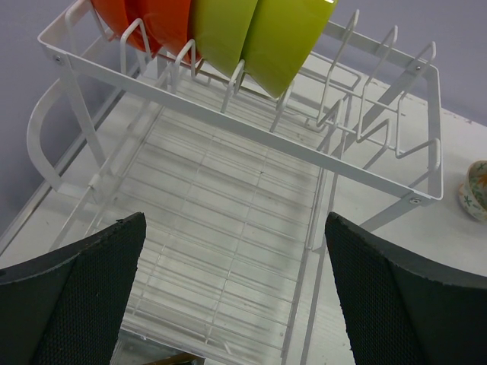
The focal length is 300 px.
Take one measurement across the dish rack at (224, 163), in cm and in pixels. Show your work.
Actual span ≈ 37.8 cm
Opposite edges: (44, 177), (442, 194)
Span in pixels = √((442 − 44)² + (194 − 177)²) = 398 px
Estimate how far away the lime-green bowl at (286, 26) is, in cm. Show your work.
Actual span ≈ 3.8 cm
Opposite edges: (253, 19), (310, 51)
Span in pixels = √((310 − 253)² + (51 − 19)²) = 65 px
Distance from the camera = focal length × actual span / span in pixels = 300 × 3.8 / 65 = 17.5 cm
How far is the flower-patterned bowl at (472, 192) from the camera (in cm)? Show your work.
Actual span ≈ 9.4 cm
Opposite edges: (472, 163), (472, 216)
Span in pixels = 216 − 163 = 53 px
Distance from the camera = focal length × actual span / span in pixels = 300 × 9.4 / 53 = 53.2 cm
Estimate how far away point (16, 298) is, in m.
0.07
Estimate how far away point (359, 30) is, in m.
0.58
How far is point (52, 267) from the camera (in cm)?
8.3
